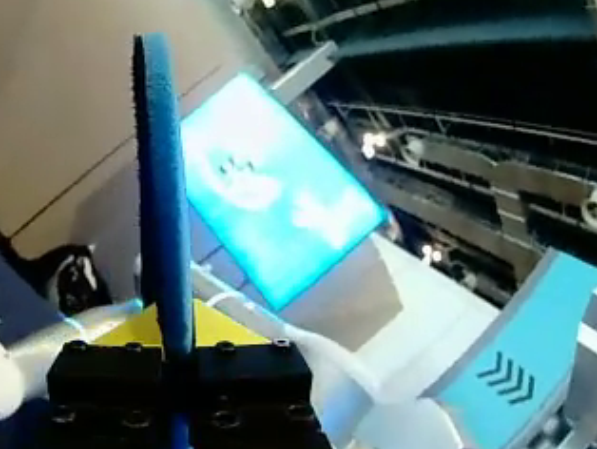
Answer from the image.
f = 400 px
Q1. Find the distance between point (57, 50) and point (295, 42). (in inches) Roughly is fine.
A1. 218 in

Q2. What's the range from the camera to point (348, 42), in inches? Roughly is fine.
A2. 238 in

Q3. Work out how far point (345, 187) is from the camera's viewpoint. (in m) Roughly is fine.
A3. 1.79 m

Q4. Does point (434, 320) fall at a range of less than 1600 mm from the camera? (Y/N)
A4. N

